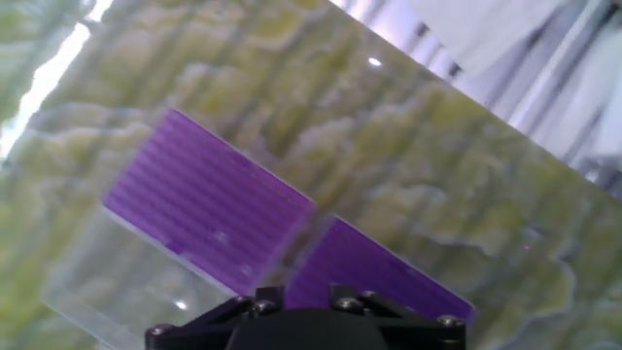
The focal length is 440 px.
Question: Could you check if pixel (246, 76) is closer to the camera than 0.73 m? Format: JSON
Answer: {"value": true}

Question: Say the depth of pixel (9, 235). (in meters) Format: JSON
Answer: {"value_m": 0.335}

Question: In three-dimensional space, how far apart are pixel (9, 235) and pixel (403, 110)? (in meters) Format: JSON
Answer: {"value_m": 0.319}

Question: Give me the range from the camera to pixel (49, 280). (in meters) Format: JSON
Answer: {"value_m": 0.336}

